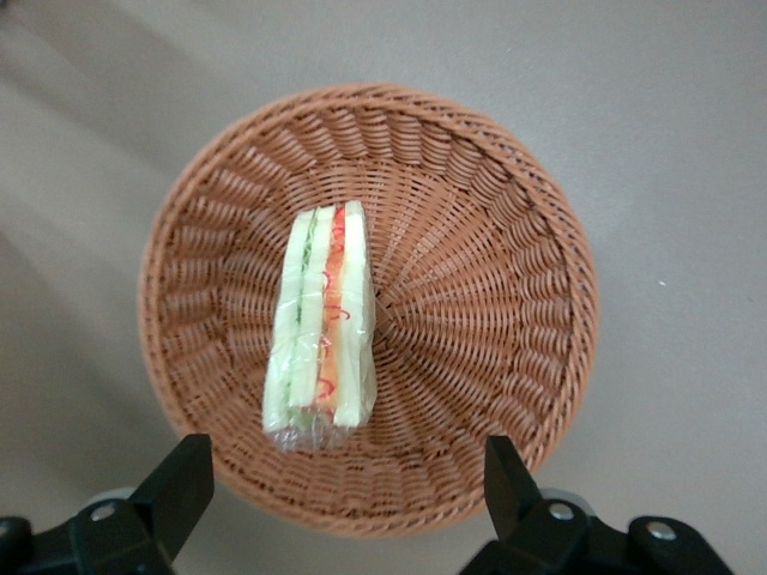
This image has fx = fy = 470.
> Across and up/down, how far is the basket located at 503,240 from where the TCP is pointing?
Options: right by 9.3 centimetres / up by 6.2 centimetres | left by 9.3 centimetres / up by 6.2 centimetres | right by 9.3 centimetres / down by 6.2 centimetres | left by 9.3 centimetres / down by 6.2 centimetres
right by 9.3 centimetres / up by 6.2 centimetres
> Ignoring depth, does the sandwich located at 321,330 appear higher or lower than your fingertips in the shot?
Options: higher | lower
higher
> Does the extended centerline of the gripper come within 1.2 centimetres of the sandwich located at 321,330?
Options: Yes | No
No
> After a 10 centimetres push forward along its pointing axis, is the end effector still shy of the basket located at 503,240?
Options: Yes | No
Yes
